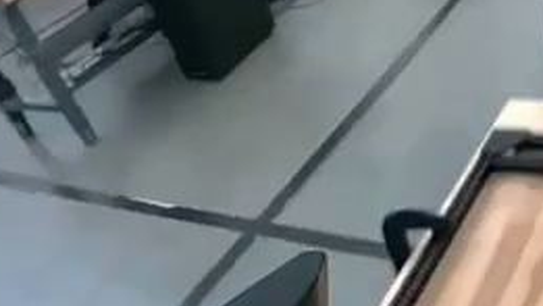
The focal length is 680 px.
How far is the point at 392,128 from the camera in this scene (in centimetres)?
296.9

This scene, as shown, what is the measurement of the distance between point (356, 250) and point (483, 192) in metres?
1.514

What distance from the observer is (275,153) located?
3.152 meters

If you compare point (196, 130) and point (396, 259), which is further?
point (196, 130)

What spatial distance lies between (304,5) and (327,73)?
3.819 ft

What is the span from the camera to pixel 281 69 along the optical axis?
390.2cm

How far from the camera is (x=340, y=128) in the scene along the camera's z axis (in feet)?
10.281

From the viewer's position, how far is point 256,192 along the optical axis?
2.926 metres

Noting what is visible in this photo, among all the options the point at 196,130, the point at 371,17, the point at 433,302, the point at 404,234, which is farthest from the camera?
the point at 371,17

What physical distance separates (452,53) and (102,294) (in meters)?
1.970

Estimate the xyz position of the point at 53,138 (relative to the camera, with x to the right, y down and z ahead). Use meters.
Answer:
(-1.218, -0.079, 4.195)

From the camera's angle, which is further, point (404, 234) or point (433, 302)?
point (404, 234)

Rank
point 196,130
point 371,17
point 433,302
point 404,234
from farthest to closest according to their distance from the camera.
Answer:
1. point 371,17
2. point 196,130
3. point 404,234
4. point 433,302

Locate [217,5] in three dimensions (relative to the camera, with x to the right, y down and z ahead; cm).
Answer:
(-27.6, -82.1, 390.9)

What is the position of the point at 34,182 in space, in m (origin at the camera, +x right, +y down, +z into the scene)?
(-1.194, 0.156, 3.793)

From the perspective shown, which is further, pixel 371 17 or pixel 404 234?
pixel 371 17

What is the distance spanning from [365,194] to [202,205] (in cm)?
74.4

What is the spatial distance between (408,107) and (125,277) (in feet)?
4.622

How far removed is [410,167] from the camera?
268.2cm

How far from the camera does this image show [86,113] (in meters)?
4.295

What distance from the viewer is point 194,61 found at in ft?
13.099

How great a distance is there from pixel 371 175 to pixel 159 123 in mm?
1543

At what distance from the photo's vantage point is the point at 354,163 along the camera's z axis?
284.3 centimetres
